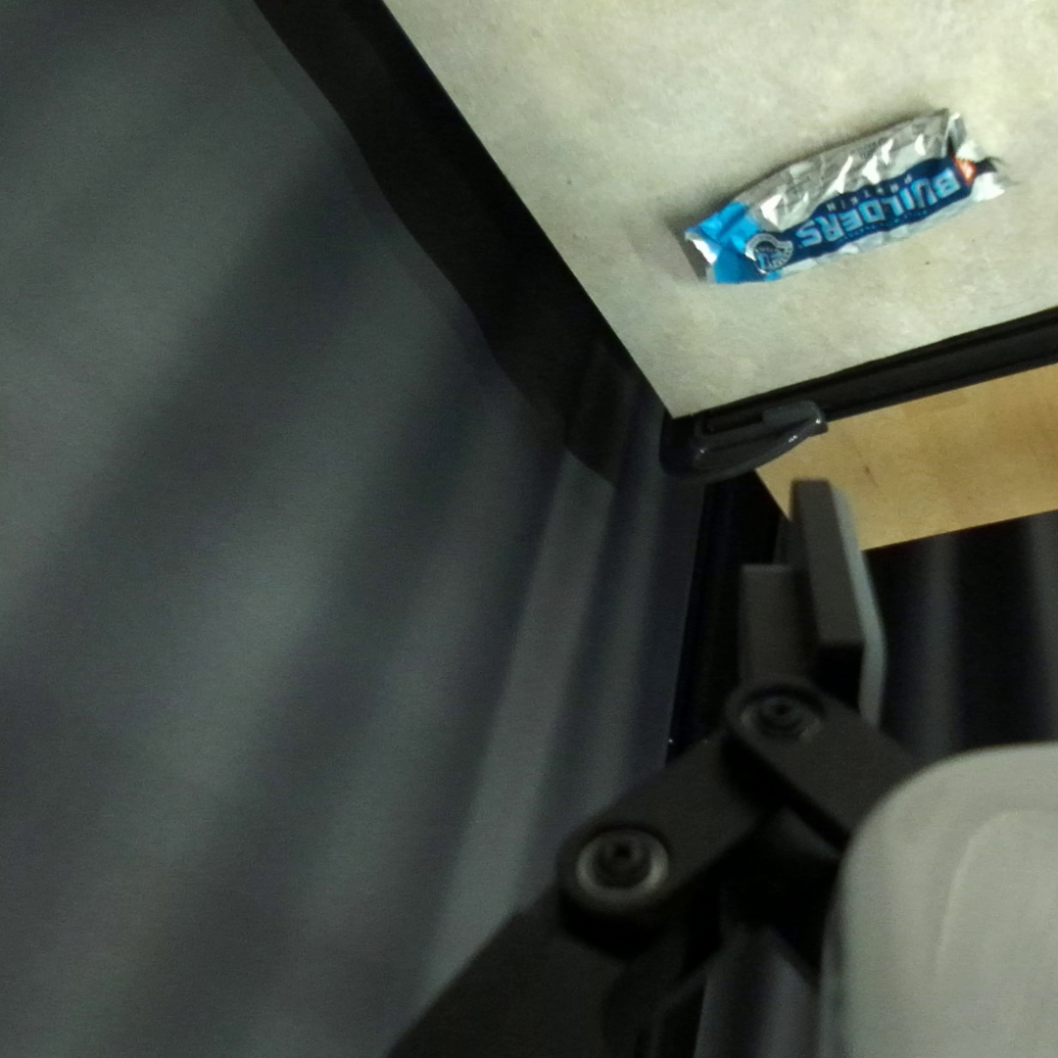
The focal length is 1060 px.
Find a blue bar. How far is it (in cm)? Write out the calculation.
Position in the image: (843, 200)
Endpoints: (701, 255), (975, 152)
Apparent size = √((975 - 701)² + (255 - 152)²) = 293 px
Actual size ≈ 12.9 cm
Depth = focal length × actual size / apparent size = 1060 × 12.9 / 293 = 46.7 cm
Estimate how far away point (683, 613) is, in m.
1.011
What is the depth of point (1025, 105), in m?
0.449
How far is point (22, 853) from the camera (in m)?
0.386
